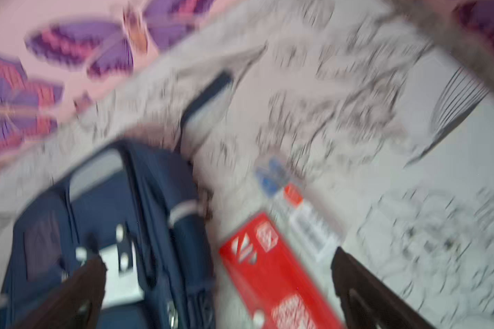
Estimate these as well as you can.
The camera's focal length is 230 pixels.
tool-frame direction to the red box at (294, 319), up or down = down
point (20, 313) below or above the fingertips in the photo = below
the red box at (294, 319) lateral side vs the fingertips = right
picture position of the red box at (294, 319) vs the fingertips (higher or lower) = lower
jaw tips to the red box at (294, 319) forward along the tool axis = 78 millimetres
